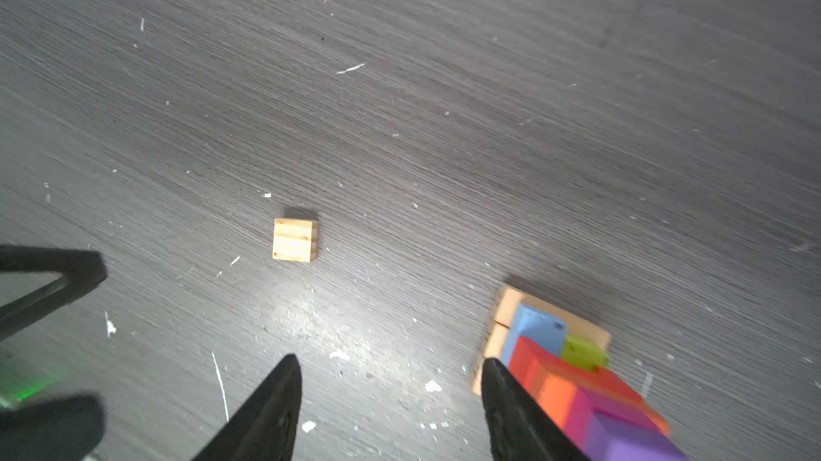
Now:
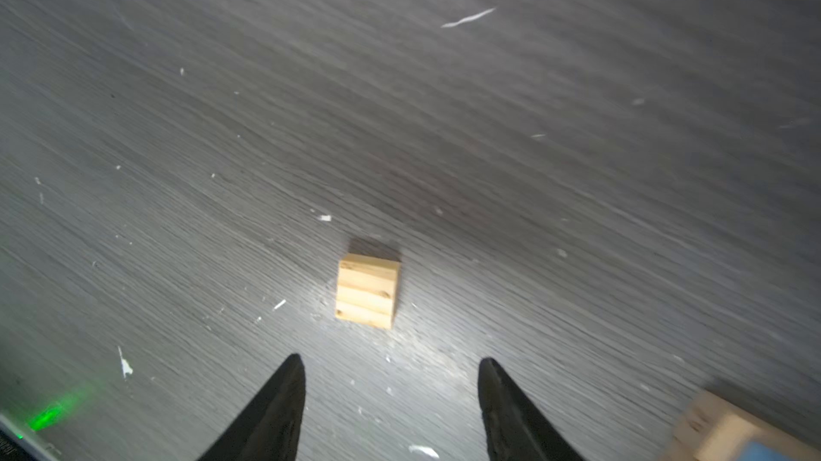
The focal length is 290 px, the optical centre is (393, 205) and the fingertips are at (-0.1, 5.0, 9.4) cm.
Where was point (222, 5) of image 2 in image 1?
[197, 61]
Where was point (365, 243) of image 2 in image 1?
[294, 210]
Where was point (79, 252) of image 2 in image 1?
[76, 237]
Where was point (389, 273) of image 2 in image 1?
[308, 223]
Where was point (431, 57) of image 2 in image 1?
[331, 91]
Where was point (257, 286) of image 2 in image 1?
[218, 248]
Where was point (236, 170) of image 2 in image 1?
[205, 167]
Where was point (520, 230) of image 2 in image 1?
[390, 193]
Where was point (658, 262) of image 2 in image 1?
[468, 205]
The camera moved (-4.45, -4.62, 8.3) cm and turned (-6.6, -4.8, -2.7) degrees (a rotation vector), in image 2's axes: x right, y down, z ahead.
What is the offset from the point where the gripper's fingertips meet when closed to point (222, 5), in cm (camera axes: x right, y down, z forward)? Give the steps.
In image 1: (197, 61)
Lens distortion: small, but non-square pixels can throw off triangulation
Estimated depth ~ 15.8 cm
Right of the camera ~ -9.3 cm
Down from the camera ~ -10.3 cm
Offset = (right, down, depth) - fingertips = (-9.3, -10.3, 15.8) - (-0.1, 5.0, 9.4) = (-9.2, -15.3, 6.4) cm
Would the fingertips close on that exact spot? no
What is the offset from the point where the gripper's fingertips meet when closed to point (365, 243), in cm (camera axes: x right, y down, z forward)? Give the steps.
In image 1: (294, 210)
Lens distortion: small
Corrected for the turn = (294, 210) rotated by (6.6, 4.8, 2.7) degrees = (321, 173)
Shift in y = 173 - 243 = -70 px
Pixels from centre = 173 - 205 = -32 px
Depth = (focal length * move down - pixels from centre * move ahead) / shift = (290 * (-4.62) - (-32) * 8.3) / (-70) = (-1339.8 - (-265.6)) / (-70) = -1074.2 / (-70) = 15.3 cm
Right of the camera = (x - centre x) * depth / focal length = (365 - 393) * 15.3 / 290 = -1.5 cm
Down from the camera = (y - centre y) * depth / focal length = (243 - 205) * 15.3 / 290 = 2.0 cm
Offset = (right, down, depth) - fingertips = (-1.5, 2.0, 15.3) - (-0.1, 5.0, 9.4) = (-1.4, -3.0, 5.9) cm
Would the fingertips close on that exact spot? no
